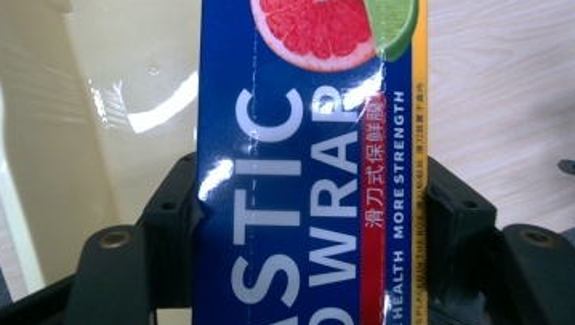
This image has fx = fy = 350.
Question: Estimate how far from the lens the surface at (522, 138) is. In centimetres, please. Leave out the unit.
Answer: 44.7

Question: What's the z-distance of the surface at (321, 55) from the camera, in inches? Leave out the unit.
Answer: 3.1

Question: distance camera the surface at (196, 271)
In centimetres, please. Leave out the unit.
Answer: 7.6

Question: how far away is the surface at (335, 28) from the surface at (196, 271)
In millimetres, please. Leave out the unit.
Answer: 63

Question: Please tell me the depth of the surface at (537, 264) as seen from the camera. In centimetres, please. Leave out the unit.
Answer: 6.1

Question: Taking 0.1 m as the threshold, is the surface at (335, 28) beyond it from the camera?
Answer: No

